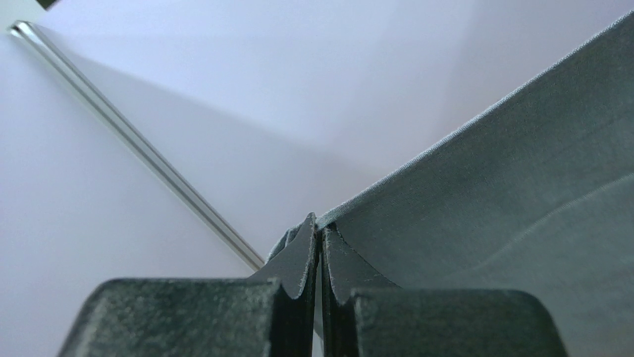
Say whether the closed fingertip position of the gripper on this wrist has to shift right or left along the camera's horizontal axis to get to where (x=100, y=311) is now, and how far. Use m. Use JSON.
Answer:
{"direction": "left", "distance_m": 0.021}

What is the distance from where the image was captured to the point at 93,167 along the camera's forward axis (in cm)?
67.1

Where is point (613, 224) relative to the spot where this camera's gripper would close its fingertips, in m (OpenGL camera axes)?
(0.215, -0.013, -0.084)

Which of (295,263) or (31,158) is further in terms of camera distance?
(31,158)

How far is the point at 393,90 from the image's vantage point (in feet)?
2.335

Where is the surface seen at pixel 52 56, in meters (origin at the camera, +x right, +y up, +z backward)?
(-0.518, 0.240, -0.613)

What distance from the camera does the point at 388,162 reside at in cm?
77.9

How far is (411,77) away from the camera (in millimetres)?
704

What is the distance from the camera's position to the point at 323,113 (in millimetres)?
718

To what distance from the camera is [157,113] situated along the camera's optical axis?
68.6 cm

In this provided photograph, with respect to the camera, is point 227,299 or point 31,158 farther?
point 31,158

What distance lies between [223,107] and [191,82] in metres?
0.081

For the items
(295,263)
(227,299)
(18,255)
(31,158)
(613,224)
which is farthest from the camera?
(18,255)

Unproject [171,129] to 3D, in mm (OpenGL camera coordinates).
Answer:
(-330, 114, -703)

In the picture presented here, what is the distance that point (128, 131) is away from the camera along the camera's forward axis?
2.229ft

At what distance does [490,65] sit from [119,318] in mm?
829

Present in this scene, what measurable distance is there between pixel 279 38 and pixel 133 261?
0.614 metres

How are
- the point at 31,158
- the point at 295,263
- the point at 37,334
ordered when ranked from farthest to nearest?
the point at 37,334
the point at 31,158
the point at 295,263

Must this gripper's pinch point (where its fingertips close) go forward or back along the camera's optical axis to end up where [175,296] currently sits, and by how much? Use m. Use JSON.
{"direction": "back", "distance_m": 0.117}

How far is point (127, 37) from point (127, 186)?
1.003 feet

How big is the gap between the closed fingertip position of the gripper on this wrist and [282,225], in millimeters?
681

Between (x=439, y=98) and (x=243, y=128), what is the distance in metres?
0.445

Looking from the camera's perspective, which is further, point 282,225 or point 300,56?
point 282,225

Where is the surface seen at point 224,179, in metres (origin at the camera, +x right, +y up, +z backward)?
(-0.229, 0.004, -0.755)

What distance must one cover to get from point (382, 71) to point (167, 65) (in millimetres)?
448

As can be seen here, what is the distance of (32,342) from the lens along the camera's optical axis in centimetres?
78.4

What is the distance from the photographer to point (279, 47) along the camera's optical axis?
2.165 feet
